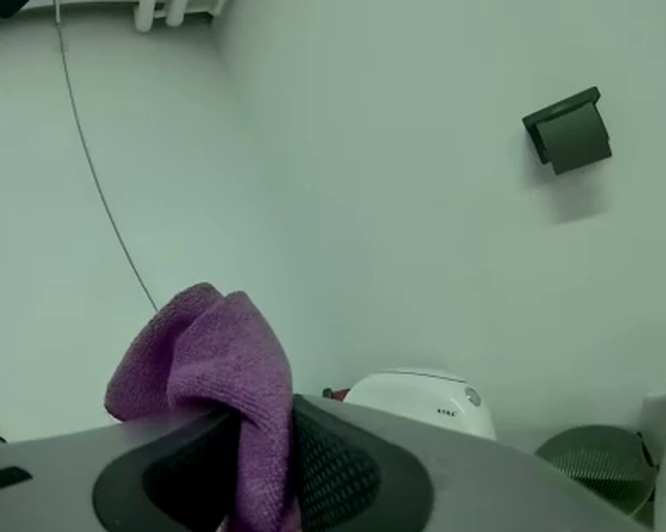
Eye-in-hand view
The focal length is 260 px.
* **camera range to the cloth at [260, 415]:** 8.4 centimeters.
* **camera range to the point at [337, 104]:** 88.5 centimeters.
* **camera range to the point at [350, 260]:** 106.4 centimeters.
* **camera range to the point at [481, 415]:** 52.0 centimeters.
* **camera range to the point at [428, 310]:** 88.7 centimeters.
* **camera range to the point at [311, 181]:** 108.2 centimeters.
